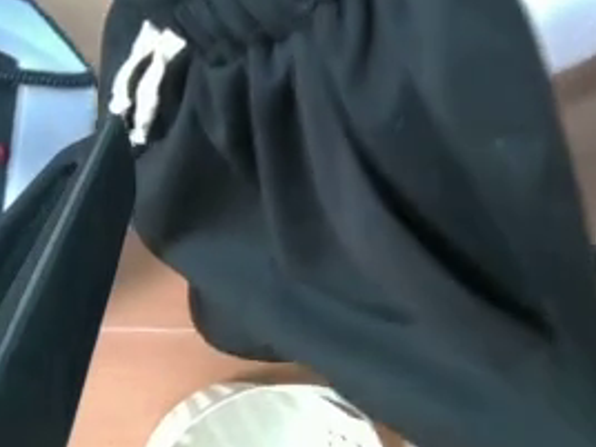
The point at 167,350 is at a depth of 1.274 m.
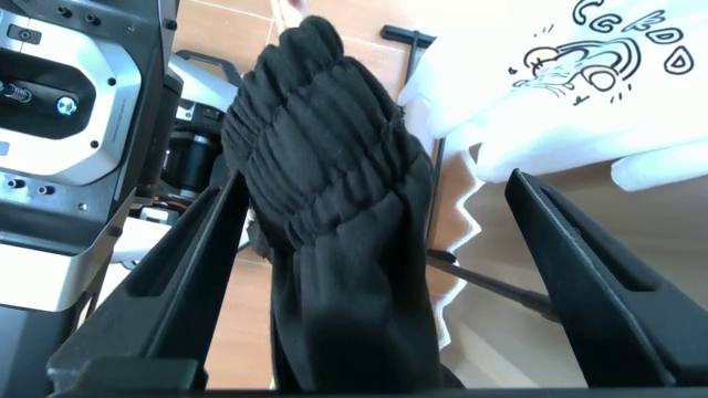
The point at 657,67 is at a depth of 0.457 m.
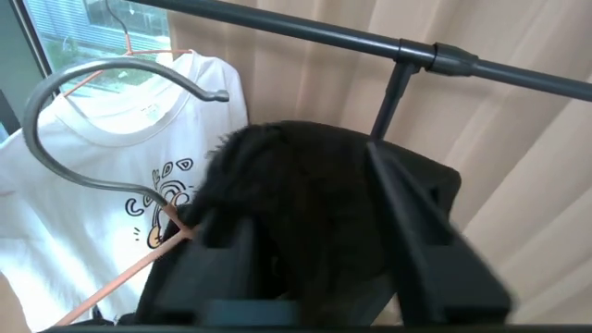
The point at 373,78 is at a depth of 0.568 m.
